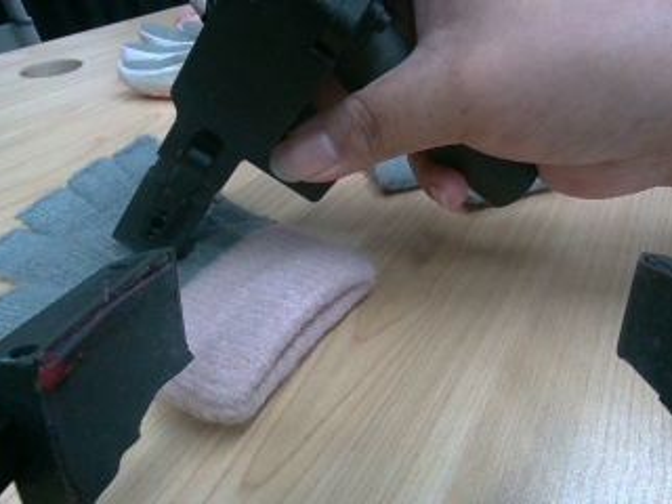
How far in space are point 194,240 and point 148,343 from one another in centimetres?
11.9

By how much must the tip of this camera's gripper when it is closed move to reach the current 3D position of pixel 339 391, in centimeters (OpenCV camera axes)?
(-1.4, 3.7, 3.3)

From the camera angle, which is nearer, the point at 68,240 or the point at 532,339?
the point at 532,339

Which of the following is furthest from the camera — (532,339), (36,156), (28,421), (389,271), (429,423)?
(36,156)

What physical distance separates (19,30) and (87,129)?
144.4 cm

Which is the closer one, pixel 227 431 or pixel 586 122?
pixel 586 122

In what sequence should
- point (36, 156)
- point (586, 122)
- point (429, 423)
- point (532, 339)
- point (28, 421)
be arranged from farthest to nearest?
point (36, 156) → point (532, 339) → point (429, 423) → point (586, 122) → point (28, 421)

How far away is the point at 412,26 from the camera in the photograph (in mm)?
143

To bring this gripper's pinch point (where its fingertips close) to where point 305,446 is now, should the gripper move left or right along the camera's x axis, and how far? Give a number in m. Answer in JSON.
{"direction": "left", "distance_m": 0.024}

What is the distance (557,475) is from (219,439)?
97 millimetres

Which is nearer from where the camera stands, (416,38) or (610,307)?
(416,38)

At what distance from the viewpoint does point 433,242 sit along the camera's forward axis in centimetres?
20.2

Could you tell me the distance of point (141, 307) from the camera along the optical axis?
8.1cm

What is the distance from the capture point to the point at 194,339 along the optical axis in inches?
5.85

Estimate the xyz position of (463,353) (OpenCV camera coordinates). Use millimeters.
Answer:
(44, 35, 155)

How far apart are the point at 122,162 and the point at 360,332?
0.490 ft

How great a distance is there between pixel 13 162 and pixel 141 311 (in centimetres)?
25.8

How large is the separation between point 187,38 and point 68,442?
0.368 metres

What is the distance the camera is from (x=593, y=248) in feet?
0.638

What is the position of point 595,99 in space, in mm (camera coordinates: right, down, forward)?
(66, -39, 113)

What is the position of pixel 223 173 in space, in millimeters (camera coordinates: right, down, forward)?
(-35, -25, 146)

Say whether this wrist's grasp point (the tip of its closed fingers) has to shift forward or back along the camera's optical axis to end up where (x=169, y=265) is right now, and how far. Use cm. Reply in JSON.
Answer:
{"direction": "back", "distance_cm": 2.4}

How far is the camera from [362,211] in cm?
22.2

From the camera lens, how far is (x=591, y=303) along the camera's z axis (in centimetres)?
17.0

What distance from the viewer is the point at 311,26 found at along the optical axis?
11.5cm

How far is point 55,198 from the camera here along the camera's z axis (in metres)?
0.218

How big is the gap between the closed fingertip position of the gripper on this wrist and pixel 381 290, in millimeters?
68
